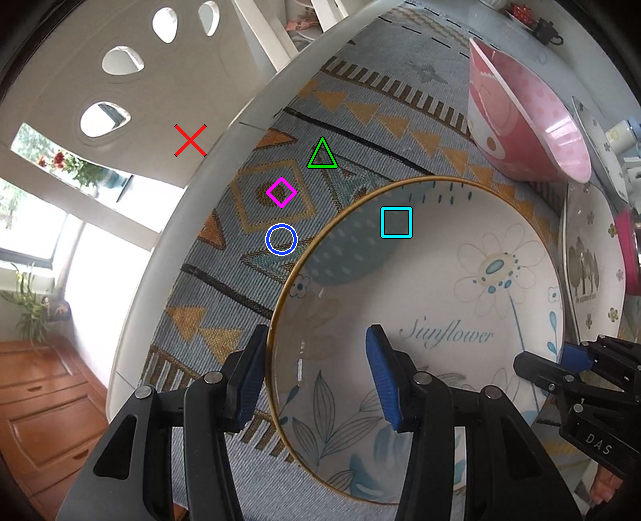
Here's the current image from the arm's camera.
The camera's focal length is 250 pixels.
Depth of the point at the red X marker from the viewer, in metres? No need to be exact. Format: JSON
{"estimate_m": 0.23}
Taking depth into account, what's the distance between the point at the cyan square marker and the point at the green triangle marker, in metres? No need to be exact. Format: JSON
{"estimate_m": 0.07}
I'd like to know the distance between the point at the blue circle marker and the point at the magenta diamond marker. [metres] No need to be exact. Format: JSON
{"estimate_m": 0.03}
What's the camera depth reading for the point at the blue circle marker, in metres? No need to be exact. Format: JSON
{"estimate_m": 0.14}
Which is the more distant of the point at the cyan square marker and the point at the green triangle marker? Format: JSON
{"estimate": "point at the green triangle marker"}
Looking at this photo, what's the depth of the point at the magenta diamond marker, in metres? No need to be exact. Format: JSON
{"estimate_m": 0.14}
